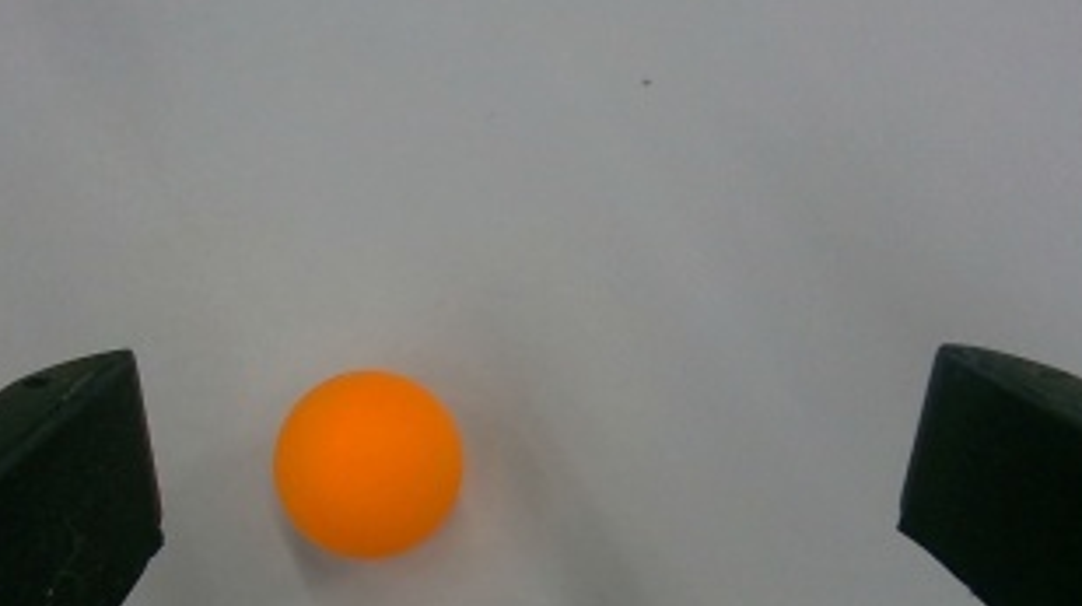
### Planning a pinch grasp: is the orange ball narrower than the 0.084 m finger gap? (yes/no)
Yes.

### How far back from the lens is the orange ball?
Roughly 0.150 m.

